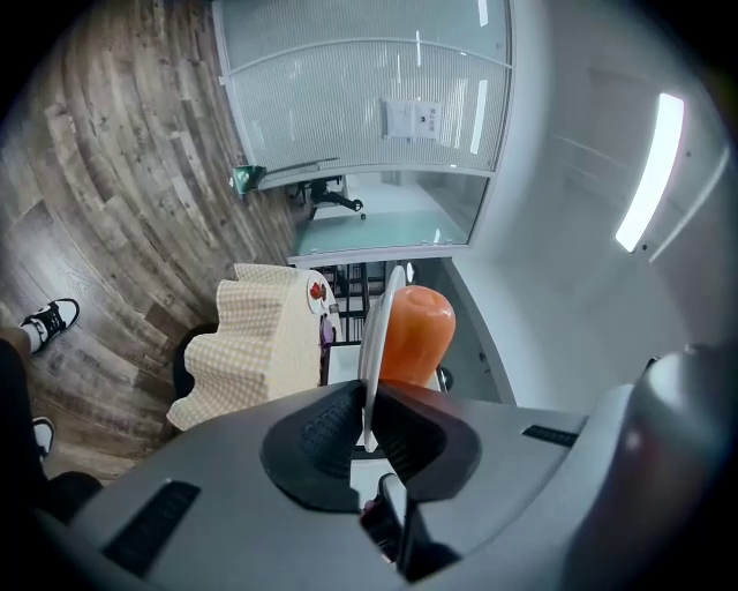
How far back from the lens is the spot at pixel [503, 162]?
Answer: 1.13 m.
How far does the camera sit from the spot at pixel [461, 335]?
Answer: 2.77 m.
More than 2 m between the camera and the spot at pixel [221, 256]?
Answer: No.
